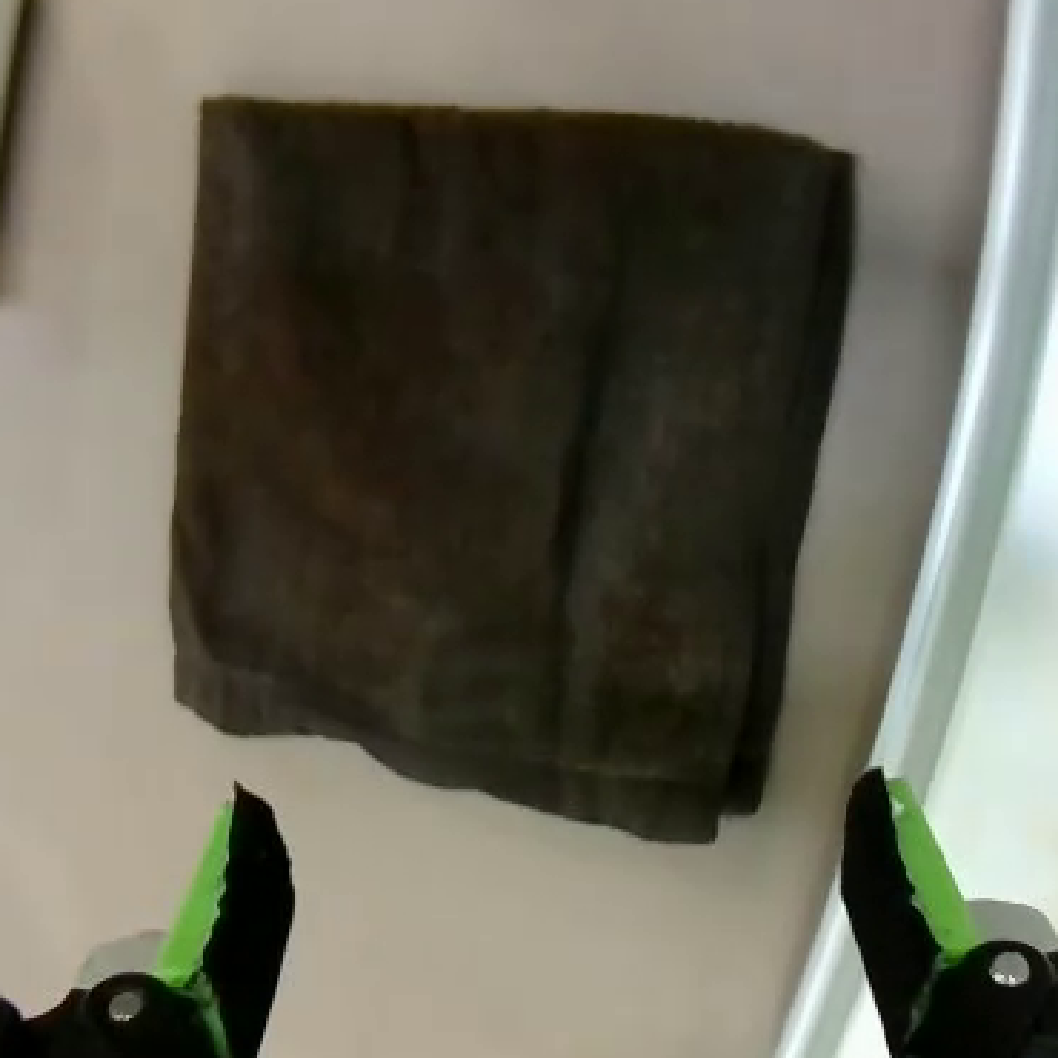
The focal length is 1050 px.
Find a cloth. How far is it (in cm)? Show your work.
Location: (513, 453)
Opposite edges: (482, 794), (533, 109)
Span in pixels = √((533 - 482)² + (794 - 109)²) = 687 px
Actual span ≈ 16.3 cm
Depth = focal length · actual span / span in pixels = 1050 · 16.3 / 687 = 24.9 cm
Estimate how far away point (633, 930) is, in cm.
25.3
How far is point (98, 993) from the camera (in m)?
0.095
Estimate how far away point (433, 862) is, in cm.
27.1
